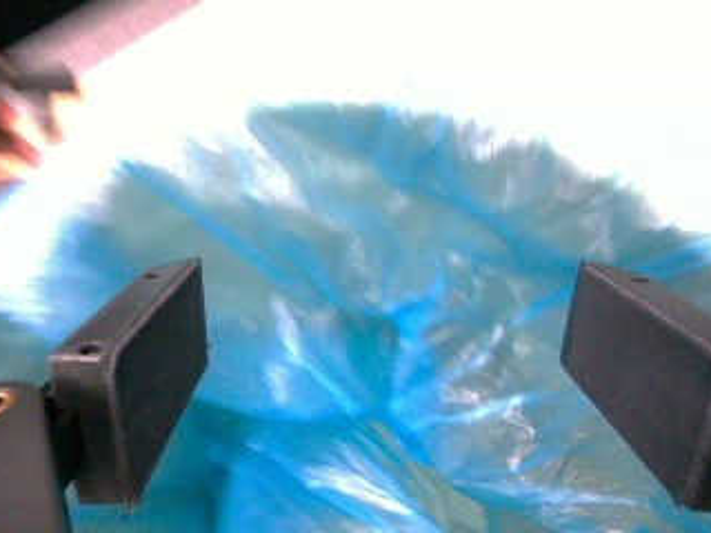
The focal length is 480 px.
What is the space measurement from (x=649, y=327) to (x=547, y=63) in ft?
1.082

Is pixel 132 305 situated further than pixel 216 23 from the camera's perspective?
No

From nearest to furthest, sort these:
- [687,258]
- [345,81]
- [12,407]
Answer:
[12,407]
[687,258]
[345,81]

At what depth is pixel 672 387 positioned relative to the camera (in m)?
0.074

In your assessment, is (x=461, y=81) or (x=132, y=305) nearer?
(x=132, y=305)

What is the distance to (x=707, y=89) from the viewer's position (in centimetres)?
32.8

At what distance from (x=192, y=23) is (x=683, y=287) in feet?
1.417

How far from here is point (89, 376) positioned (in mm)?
62

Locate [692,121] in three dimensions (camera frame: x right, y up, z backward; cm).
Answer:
(21.9, 9.5, -32.1)

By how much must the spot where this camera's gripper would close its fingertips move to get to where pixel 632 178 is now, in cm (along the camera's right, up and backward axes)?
(17.1, 6.2, -20.0)

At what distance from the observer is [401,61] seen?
0.374 m

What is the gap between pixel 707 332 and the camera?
0.072 meters

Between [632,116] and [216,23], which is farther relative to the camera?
[216,23]

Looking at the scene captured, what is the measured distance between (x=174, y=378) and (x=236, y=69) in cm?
36.9

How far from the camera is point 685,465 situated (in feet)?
0.238

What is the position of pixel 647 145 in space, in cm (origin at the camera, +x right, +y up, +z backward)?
(18.9, 7.9, -31.9)

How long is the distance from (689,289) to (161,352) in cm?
30.4

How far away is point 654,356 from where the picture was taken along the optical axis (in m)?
0.078

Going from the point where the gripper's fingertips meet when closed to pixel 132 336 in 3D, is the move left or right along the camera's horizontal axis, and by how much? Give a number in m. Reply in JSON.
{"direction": "left", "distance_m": 0.037}

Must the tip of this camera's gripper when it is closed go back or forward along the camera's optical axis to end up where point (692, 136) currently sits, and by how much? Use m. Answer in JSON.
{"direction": "forward", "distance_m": 0.205}

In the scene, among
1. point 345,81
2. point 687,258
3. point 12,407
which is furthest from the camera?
point 345,81

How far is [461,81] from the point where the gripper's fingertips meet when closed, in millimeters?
294

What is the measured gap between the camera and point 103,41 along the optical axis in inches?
17.37

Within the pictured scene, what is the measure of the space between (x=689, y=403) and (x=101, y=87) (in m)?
0.474

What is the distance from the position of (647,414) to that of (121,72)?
18.39 inches

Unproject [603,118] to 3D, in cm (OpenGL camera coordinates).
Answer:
(16.7, 10.0, -33.1)

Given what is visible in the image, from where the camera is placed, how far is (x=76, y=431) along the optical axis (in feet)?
0.209
